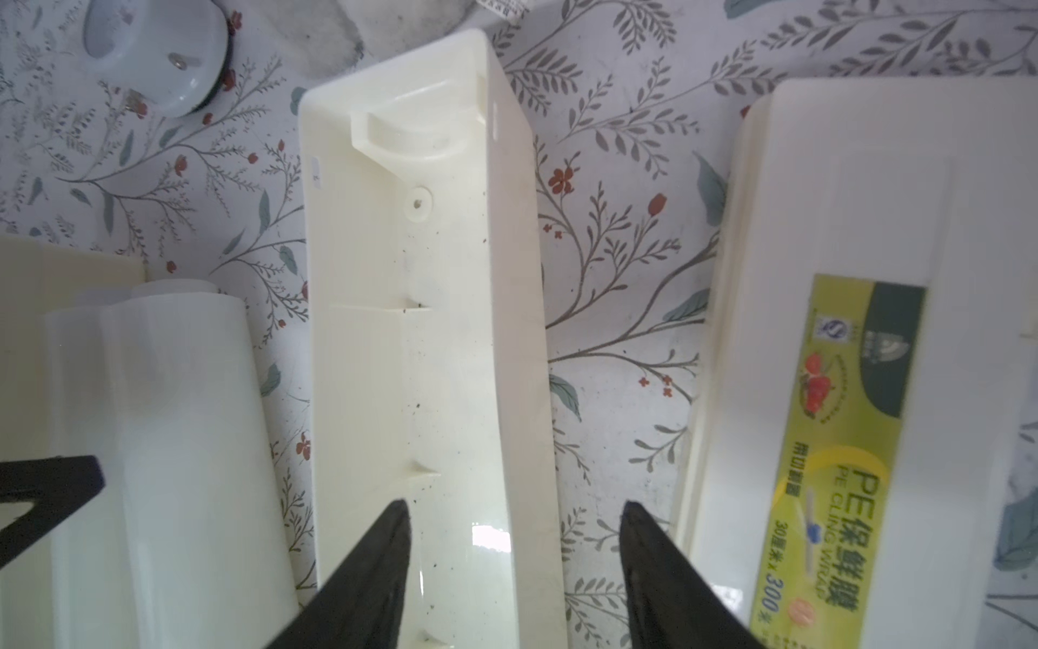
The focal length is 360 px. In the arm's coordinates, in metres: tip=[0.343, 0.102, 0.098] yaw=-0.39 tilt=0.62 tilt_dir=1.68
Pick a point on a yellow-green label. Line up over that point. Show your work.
Yellow-green label: pixel (863, 316)
Going straight down, the gripper lands at: (575, 443)
Error right in the picture ≈ 0.099 m
Error up in the picture ≈ 0.053 m
Picture right, in the arm's axes = (cos(yaw), sin(yaw)) = (cos(-0.39), sin(-0.39)) = (0.925, -0.380)
Picture up, in the arm's axes = (-sin(yaw), cos(yaw)) = (0.380, 0.925)
Move = error right × picture right + error up × picture up = 0.099 × (0.925, -0.380) + 0.053 × (0.380, 0.925) = (0.112, 0.011) m
Goal = tip + move = (0.343, 0.102) + (0.112, 0.011) = (0.455, 0.113) m
Distance to move = √(0.112² + 0.011²) = 0.113 m
Lined up before moving (within 0.02 m)? 0.113 ≥ 0.02, so no
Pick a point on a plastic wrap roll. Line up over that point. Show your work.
Plastic wrap roll: pixel (211, 569)
Going straight down, the gripper lands at: (575, 443)
Error right in the picture ≈ -0.198 m
Error up in the picture ≈ -0.073 m
Picture right, in the arm's axes = (cos(yaw), sin(yaw)) = (cos(-0.39), sin(-0.39)) = (0.925, -0.380)
Picture up, in the arm's axes = (-sin(yaw), cos(yaw)) = (0.380, 0.925)
Move = error right × picture right + error up × picture up = -0.198 × (0.925, -0.380) + (-0.073) × (0.380, 0.925) = (-0.211, 0.008) m
Goal = tip + move = (0.343, 0.102) + (-0.211, 0.008) = (0.132, 0.110) m
Distance to move = √((-0.211)² + 0.008²) = 0.211 m
Lined up before moving (within 0.02 m)? 0.211 ≥ 0.02, so no
